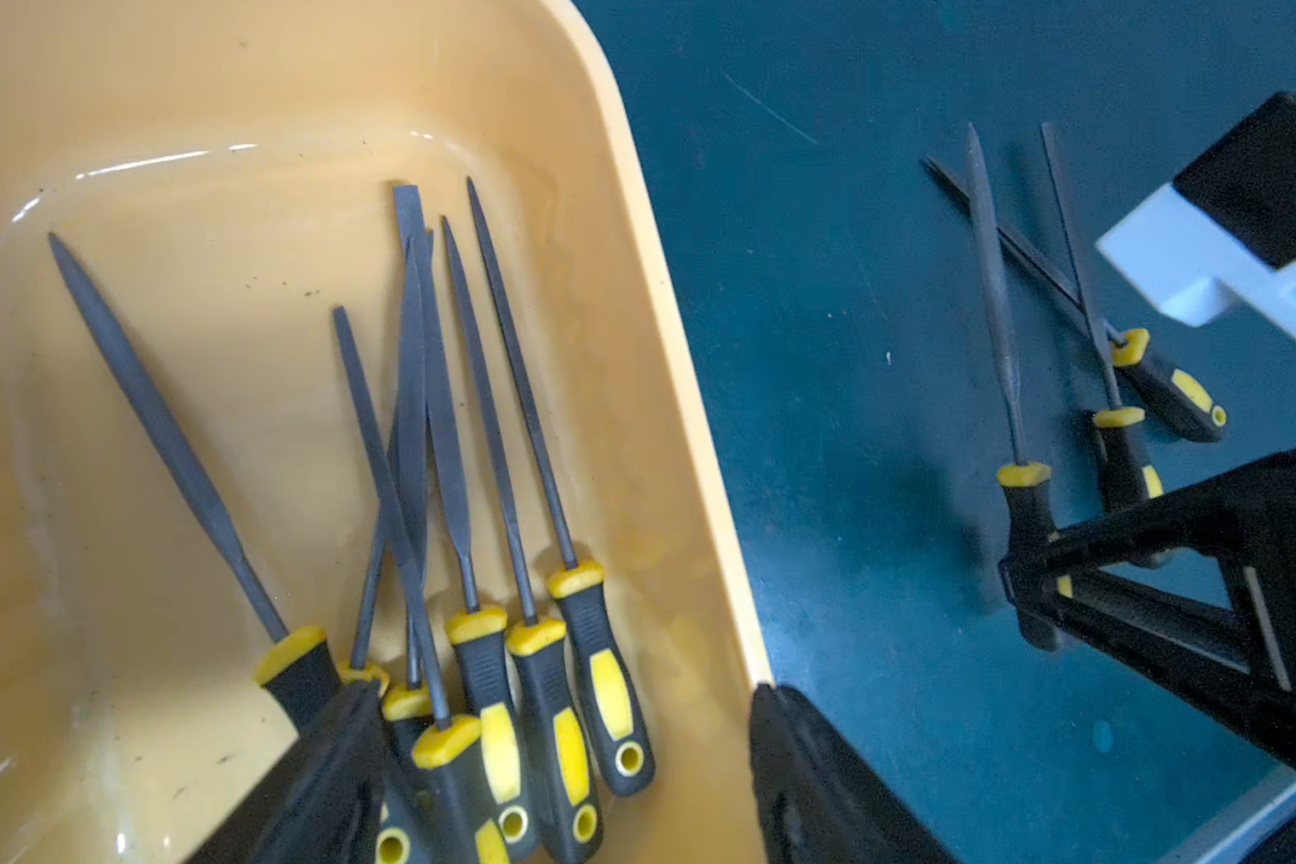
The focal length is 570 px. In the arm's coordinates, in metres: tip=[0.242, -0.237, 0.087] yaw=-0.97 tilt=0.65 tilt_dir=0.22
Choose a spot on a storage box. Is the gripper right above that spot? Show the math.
Storage box: pixel (31, 33)
Where the gripper would land: (511, 624)
Gap right in the image ≈ -0.105 m
Gap up in the image ≈ 0.121 m
Image right, in the arm's axes = (cos(yaw), sin(yaw)) = (cos(-0.97), sin(-0.97)) = (0.565, -0.825)
Image up, in the arm's axes = (-sin(yaw), cos(yaw)) = (0.825, 0.565)
Move = gap right × image right + gap up × image up = -0.105 × (0.565, -0.825) + 0.121 × (0.825, 0.565) = (0.041, 0.155) m
Target = tip + move = (0.242, -0.237) + (0.041, 0.155) = (0.283, -0.082) m
Distance to move = √(0.041² + 0.155²) = 0.160 m
Lined up (within 0.02 m)? 0.160 ≥ 0.02, so no
